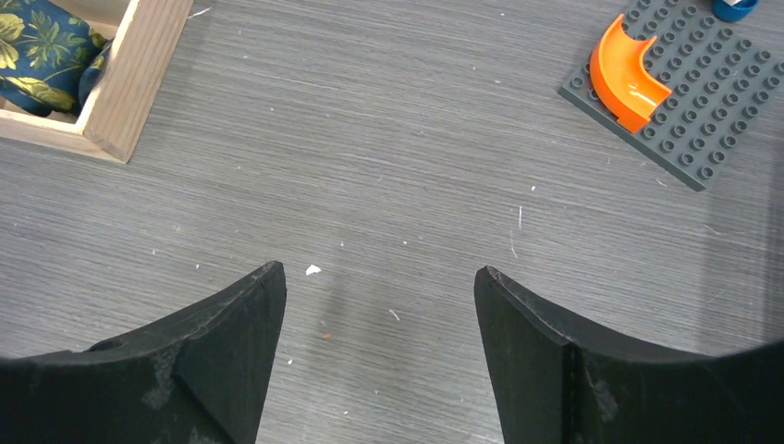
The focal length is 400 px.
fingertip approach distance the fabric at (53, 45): 16.4 centimeters
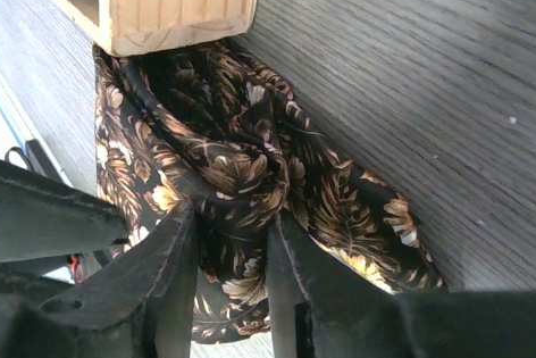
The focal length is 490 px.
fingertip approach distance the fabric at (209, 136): 1.1 centimeters
